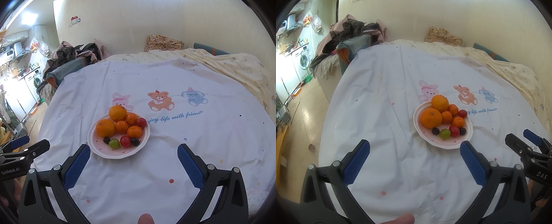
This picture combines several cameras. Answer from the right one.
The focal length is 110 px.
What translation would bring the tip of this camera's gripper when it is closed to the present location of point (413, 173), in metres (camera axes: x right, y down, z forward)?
(-0.002, 0.109, 0.081)

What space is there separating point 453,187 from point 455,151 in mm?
106

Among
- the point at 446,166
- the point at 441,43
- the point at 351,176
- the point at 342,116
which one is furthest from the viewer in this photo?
the point at 441,43

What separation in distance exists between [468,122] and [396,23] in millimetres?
1519

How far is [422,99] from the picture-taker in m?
0.396

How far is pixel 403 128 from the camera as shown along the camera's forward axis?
296 mm

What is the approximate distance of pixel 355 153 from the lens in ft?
0.257

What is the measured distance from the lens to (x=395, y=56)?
1.909 ft

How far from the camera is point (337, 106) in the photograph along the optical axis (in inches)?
11.52

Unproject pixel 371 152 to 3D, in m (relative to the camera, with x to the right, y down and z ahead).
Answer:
(-0.102, 0.099, 0.221)

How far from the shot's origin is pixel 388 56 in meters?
0.576

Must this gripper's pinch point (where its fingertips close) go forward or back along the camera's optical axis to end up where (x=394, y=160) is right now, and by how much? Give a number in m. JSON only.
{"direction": "forward", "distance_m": 0.093}

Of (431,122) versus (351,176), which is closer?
(351,176)

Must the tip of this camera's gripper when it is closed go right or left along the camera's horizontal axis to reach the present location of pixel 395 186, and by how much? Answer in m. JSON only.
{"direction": "left", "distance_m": 0.041}

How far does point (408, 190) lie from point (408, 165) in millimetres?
63

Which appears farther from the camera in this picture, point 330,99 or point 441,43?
point 441,43

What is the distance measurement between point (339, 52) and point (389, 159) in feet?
1.460

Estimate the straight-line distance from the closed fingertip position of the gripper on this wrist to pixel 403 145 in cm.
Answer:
14.1

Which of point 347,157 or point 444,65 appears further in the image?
point 444,65

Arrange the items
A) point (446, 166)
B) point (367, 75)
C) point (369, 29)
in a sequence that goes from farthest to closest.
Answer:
point (369, 29) > point (367, 75) > point (446, 166)

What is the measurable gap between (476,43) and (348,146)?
5.924 feet

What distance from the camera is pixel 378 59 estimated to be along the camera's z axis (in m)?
0.543

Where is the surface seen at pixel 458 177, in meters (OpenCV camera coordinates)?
(0.110, 0.168, 0.212)

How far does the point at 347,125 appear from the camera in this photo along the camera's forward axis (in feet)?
0.839

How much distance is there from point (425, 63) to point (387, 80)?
0.311m

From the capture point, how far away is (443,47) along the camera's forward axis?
0.997 metres

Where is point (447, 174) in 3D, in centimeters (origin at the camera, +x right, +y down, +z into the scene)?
(8.0, 15.8, 21.9)
